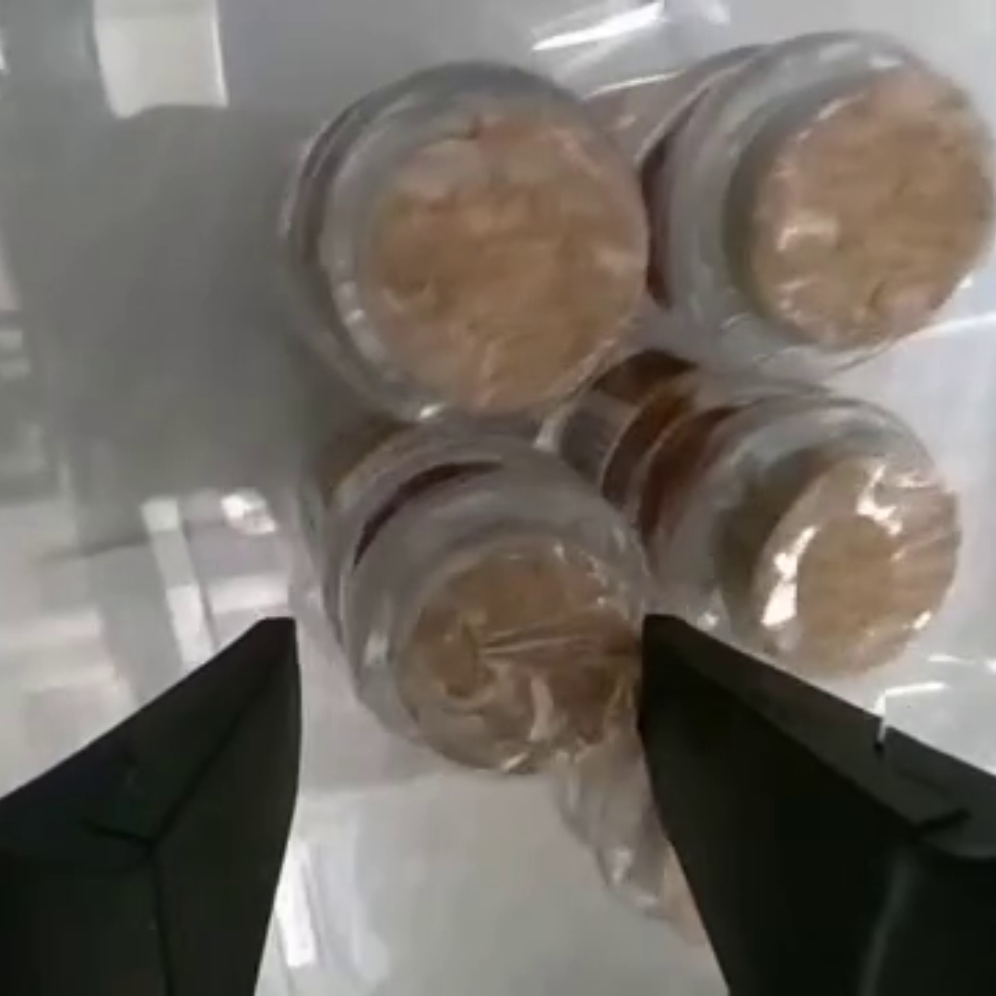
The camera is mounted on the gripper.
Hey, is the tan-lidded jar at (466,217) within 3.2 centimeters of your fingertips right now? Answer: no
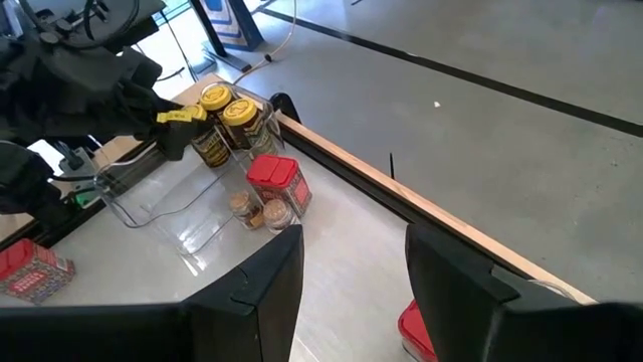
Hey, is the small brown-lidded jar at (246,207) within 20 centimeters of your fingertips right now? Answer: no
